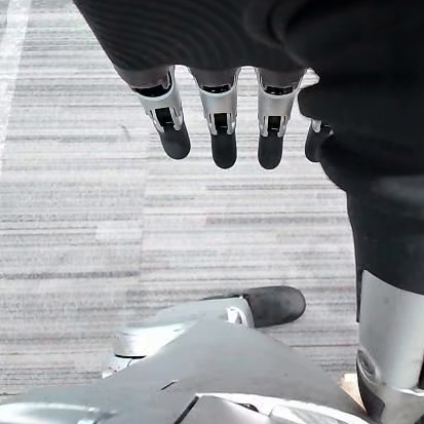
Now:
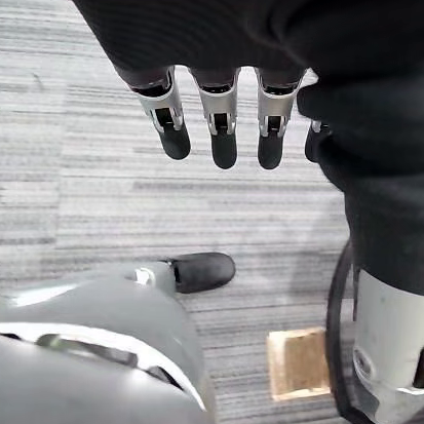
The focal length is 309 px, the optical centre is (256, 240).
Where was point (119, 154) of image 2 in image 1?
[194, 192]
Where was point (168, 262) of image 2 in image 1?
[241, 296]
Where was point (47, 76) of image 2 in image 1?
[133, 126]
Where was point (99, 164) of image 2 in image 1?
[176, 202]
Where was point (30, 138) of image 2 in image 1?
[119, 181]
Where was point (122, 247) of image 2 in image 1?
[196, 280]
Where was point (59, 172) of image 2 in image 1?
[142, 211]
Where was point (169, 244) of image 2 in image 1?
[239, 277]
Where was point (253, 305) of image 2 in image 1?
[324, 341]
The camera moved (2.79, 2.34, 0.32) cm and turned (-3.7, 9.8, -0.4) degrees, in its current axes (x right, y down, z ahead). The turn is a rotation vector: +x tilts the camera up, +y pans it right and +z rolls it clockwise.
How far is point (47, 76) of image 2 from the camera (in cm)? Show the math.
Same point in image 1: (133, 126)
Lens distortion: small
With the camera's turn undone = (133, 126) rotated by (3.7, -9.8, 0.4) degrees = (63, 90)
Shift in x = 63 − 47 = 16 px
Pixels from centre = 63 − 256 = -193 px
Depth = (focal length × move right − pixels from centre × move ahead) ÷ shift = (309 × 2.79 − (-193) × 0.32) ÷ 16 = (862.11 − (-61.76)) ÷ 16 = 923.87 ÷ 16 = 57.7 cm
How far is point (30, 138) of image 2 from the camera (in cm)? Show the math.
Same point in image 1: (119, 181)
Lens distortion: small
With the camera's turn undone = (119, 181) rotated by (3.7, -9.8, 0.4) degrees = (47, 152)
Shift in x = 47 − 30 = 17 px
Pixels from centre = 47 − 256 = -209 px
Depth = (focal length × move right − pixels from centre × move ahead) ÷ shift = (309 × 2.79 − (-209) × 0.32) ÷ 17 = (862.11 − (-66.88)) ÷ 17 = 928.99 ÷ 17 = 54.6 cm
